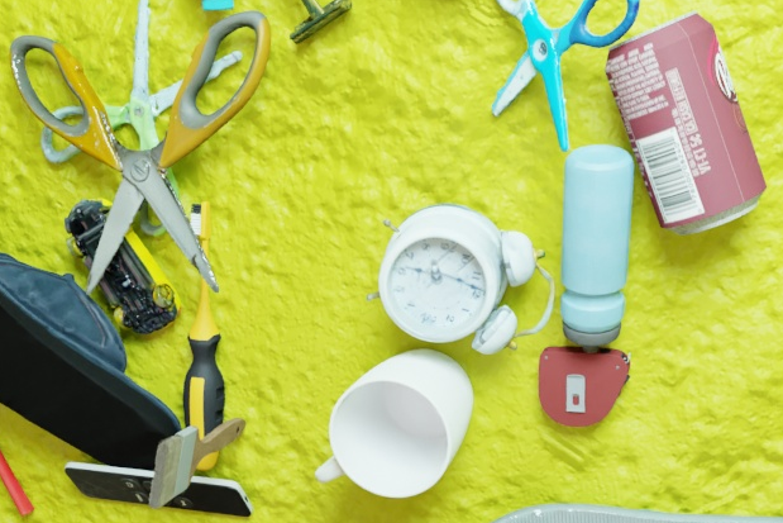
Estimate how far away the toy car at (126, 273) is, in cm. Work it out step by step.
Endpoints: (80, 200), (159, 330)
Physical size ≈ 10.8 cm
Apparent size = √((159 - 80)² + (330 - 200)²) = 152 px
Focal length ≈ 1160 px
Distance from the camera = focal length · physical size / apparent size = 1160 · 10.8 / 152 = 82.4 cm
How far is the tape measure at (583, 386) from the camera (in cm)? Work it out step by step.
Endpoints: (538, 379), (628, 379)
Physical size ≈ 5.9 cm
Apparent size = 628 - 538 = 90 px
Distance from the camera = focal length · physical size / apparent size = 1160 · 5.9 / 90 = 76.0 cm
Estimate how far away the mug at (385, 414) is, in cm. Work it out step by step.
Endpoints: (328, 422), (469, 422)
Physical size ≈ 9.4 cm
Apparent size = 469 - 328 = 141 px
Distance from the camera = focal length · physical size / apparent size = 1160 · 9.4 / 141 = 77.3 cm
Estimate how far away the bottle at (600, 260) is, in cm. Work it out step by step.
Endpoints: (600, 144), (590, 350)
Physical size ≈ 12.6 cm
Apparent size = √((600 - 590)² + (350 - 144)²) = 206 px
Distance from the camera = focal length · physical size / apparent size = 1160 · 12.6 / 206 = 71.0 cm
